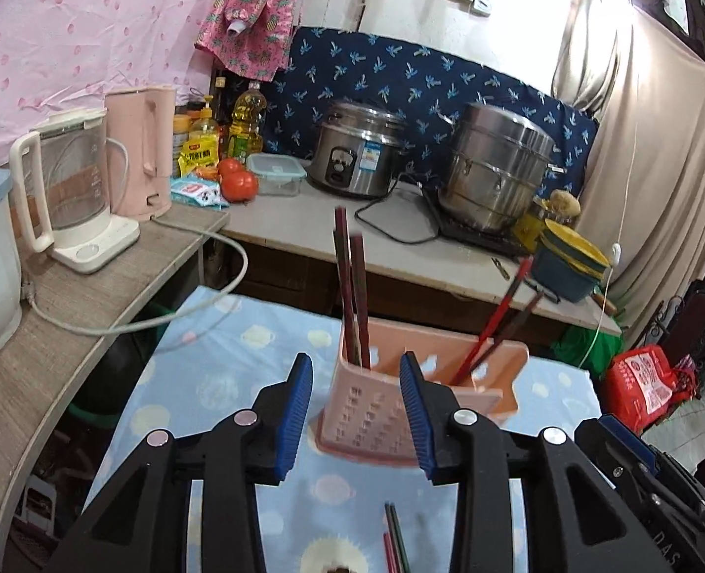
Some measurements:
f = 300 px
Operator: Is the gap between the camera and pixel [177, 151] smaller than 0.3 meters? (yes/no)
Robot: no
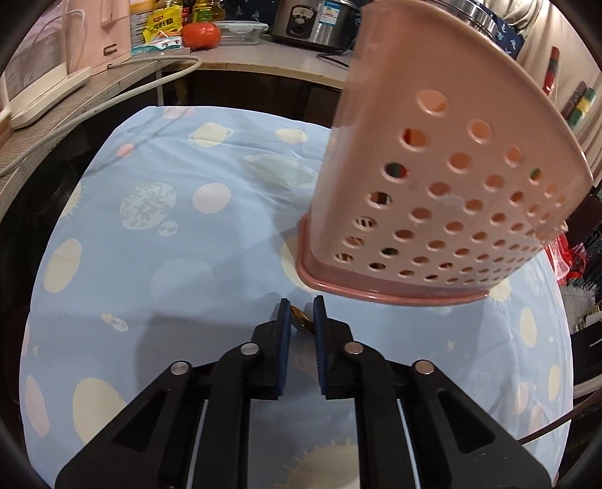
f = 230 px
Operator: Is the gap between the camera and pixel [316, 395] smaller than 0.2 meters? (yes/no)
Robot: yes
